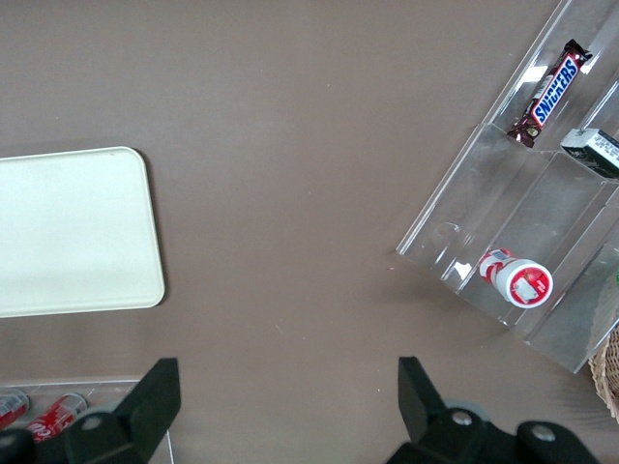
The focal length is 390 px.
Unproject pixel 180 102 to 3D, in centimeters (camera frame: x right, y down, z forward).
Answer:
(-20.4, -19.1, 58.1)

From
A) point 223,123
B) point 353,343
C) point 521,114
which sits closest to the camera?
point 521,114

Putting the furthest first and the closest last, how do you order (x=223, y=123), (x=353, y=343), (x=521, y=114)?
1. (x=353, y=343)
2. (x=223, y=123)
3. (x=521, y=114)

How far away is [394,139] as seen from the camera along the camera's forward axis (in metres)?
0.571

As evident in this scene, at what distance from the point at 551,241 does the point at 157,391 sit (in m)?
0.609

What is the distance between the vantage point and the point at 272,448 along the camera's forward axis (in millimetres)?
672

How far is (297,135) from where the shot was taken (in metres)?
0.577

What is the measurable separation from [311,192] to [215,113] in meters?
0.188

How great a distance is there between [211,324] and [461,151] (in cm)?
48.1

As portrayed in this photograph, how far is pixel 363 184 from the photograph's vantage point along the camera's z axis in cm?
58.4

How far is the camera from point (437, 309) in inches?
24.08

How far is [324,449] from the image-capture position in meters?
0.665

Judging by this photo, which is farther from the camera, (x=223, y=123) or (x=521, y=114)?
(x=223, y=123)

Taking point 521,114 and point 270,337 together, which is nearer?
point 521,114

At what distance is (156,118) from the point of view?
0.588 meters

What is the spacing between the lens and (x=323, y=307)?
2.040ft

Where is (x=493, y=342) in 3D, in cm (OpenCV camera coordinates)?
(28.4, 18.1, 61.5)

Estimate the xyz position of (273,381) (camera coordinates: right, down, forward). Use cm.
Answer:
(-7.1, 25.8, 65.0)

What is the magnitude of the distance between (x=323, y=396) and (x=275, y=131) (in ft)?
1.451

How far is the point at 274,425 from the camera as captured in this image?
0.664 meters

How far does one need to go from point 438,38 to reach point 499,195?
0.797 feet

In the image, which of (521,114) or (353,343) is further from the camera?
(353,343)

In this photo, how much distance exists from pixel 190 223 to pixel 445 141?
412 mm
